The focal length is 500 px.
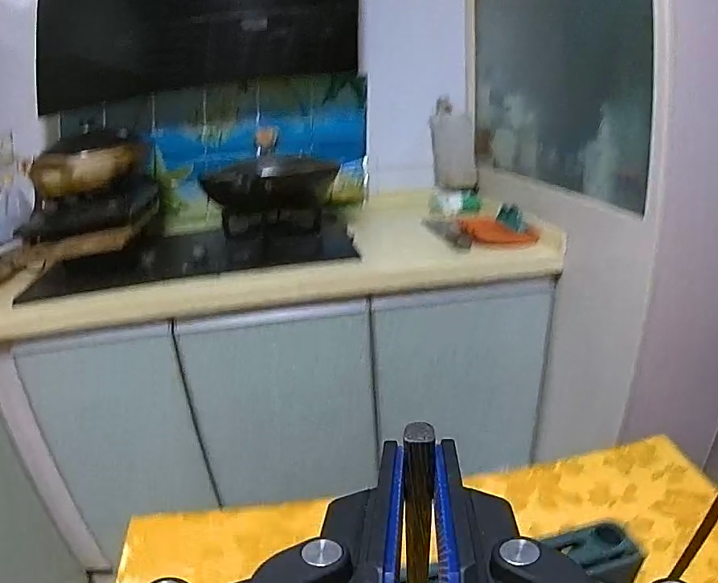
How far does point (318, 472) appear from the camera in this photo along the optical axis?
40.03 inches

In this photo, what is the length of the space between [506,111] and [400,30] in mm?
395

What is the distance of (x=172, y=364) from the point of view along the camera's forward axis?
2.877 ft

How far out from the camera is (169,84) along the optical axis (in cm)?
109.3

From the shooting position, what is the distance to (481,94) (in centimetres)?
128.1

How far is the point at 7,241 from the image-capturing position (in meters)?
1.094

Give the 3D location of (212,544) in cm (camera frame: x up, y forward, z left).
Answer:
(-25.0, 44.0, 15.4)

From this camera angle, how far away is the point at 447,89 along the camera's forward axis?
1.338 metres

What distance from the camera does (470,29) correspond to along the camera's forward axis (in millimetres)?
1270

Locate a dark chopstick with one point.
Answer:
[416,575]

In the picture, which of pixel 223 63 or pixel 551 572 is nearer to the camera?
pixel 551 572

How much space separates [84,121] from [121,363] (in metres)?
0.773

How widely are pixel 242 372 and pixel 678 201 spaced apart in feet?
2.649

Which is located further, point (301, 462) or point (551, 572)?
point (301, 462)

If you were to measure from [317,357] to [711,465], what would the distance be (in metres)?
1.435

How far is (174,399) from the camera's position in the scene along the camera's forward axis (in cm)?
90.2

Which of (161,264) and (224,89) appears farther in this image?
(224,89)

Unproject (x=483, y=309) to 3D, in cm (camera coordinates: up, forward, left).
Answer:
(-3.5, 95.1, -24.4)
